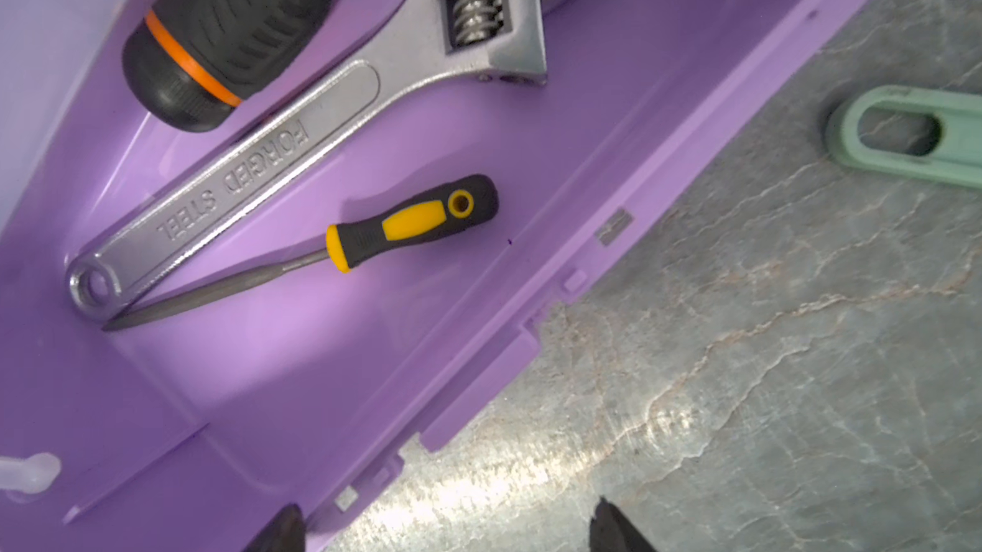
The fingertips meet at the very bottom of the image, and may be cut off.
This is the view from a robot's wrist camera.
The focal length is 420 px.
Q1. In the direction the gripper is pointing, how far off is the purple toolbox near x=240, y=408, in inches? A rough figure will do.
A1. Roughly 3in.

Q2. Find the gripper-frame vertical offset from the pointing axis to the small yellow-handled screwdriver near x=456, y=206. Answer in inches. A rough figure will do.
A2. 2in up.

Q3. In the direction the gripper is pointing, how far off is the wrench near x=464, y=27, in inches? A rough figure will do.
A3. Roughly 3in.

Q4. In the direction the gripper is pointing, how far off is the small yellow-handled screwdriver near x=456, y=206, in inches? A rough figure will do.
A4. Roughly 3in.

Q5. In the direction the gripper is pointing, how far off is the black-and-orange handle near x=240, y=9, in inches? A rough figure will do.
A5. Roughly 3in.

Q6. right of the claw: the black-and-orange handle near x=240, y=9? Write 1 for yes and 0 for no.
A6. 0

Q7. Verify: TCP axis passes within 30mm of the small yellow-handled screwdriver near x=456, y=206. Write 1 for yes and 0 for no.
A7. 0

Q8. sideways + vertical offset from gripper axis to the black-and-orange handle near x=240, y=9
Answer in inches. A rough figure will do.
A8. 2in left; 4in up.

